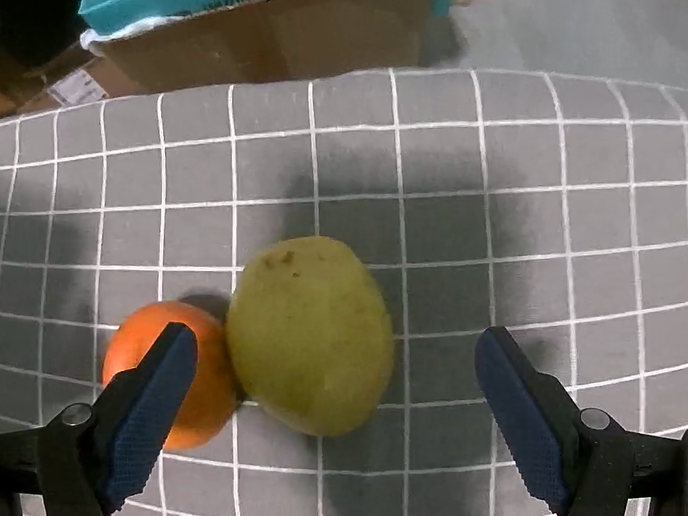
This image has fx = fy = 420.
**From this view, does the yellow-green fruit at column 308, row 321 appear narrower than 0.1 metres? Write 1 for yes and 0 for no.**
1

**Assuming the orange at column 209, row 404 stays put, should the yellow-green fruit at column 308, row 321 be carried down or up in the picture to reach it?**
down

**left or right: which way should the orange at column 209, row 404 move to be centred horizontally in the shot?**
right

